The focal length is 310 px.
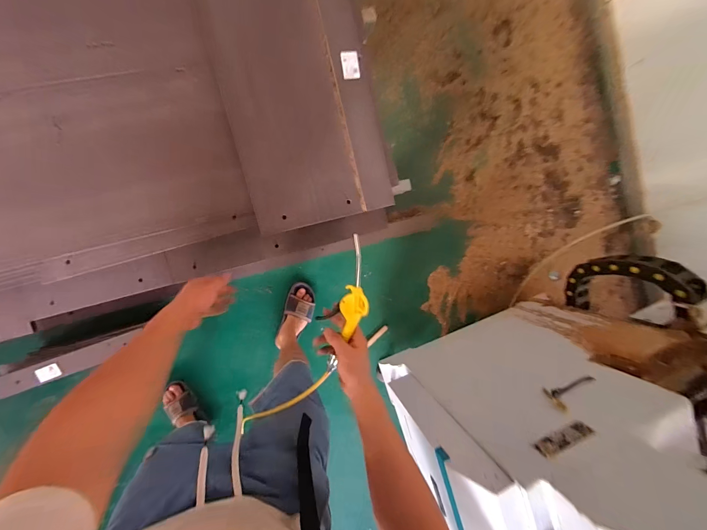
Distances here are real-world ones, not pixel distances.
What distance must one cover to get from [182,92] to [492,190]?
4.358 feet

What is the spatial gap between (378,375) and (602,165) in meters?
1.515

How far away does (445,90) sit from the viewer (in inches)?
54.67

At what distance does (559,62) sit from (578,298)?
44.92 inches

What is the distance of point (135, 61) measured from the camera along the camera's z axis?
2.954ft

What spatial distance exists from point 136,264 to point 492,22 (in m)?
1.746

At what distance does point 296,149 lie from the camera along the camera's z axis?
2.532 ft

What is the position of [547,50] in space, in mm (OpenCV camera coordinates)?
(927, -1029, 1488)

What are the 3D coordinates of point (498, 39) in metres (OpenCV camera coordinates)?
(0.671, -1.040, 1.437)

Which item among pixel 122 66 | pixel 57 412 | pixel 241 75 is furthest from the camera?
pixel 122 66

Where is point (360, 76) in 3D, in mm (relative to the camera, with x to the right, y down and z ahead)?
(18, -467, 770)

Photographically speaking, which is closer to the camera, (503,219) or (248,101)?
(248,101)

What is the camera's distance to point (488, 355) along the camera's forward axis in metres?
1.105

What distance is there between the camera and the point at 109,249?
0.732 meters

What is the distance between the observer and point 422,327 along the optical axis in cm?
150.1

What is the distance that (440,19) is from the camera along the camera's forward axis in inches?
54.79

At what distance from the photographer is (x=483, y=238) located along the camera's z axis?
1.550 meters

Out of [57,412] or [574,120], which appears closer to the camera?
[57,412]

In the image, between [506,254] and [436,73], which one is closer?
[436,73]

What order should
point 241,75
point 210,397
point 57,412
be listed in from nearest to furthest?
point 57,412 → point 241,75 → point 210,397

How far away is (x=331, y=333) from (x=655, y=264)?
1129 mm

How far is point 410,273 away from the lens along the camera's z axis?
4.770 ft

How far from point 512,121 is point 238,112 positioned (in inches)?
52.21
